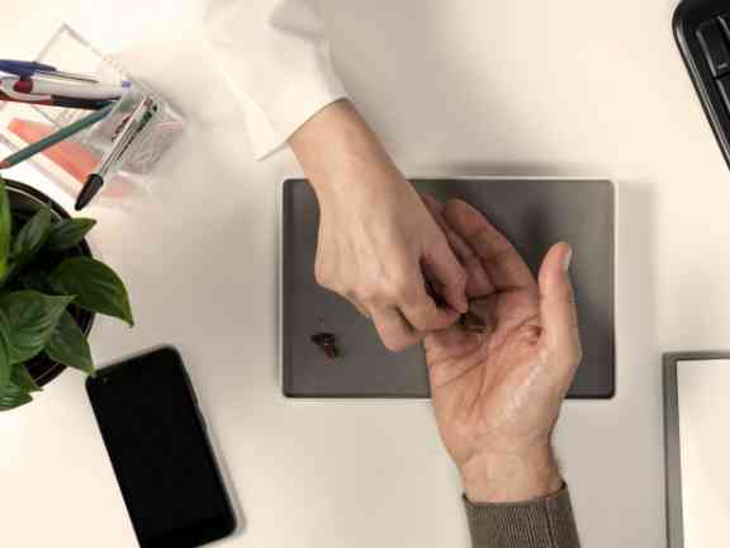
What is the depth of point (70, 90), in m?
0.562
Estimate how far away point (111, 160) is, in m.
0.578
